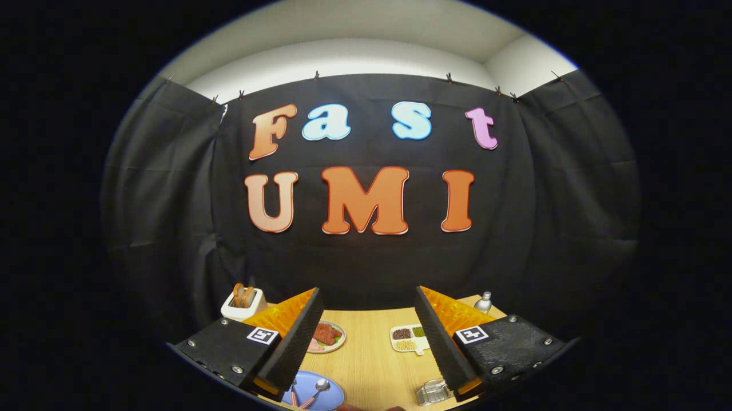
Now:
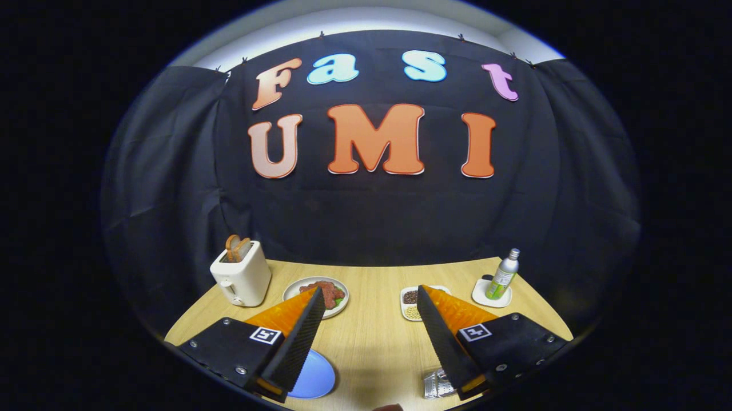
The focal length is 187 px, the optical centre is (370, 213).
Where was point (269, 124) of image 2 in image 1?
[265, 178]
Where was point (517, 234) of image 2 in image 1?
[494, 274]
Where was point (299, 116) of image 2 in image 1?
[295, 175]
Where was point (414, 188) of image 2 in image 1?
[399, 245]
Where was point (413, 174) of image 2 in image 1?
[398, 234]
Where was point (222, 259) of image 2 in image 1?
[230, 303]
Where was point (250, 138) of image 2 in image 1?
[246, 188]
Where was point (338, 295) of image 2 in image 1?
[336, 334]
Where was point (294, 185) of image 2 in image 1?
[290, 240]
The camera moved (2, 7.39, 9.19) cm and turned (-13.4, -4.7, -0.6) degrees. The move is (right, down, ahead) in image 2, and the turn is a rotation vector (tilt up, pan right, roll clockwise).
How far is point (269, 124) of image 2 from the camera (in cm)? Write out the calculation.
Same point in image 1: (265, 178)
Lens distortion: too large to triangulate
Estimated depth ≈ 64.1 cm
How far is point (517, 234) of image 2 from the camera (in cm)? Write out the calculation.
Same point in image 1: (494, 274)
Lens distortion: too large to triangulate
Estimated depth ≈ 66.6 cm
